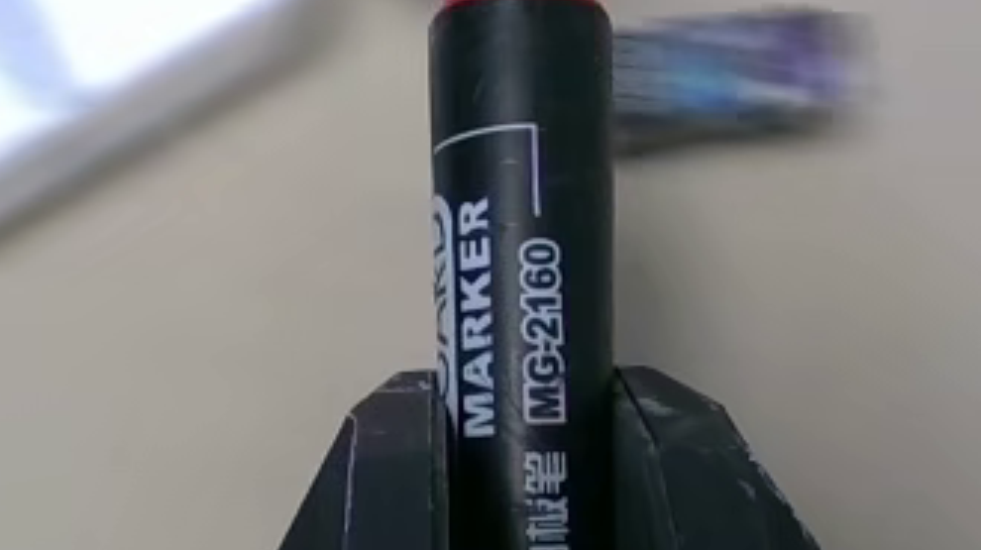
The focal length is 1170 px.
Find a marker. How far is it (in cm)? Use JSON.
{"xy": [521, 31], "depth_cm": 11.4}
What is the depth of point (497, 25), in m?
0.114
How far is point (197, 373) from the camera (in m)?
0.178
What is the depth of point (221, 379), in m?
0.178
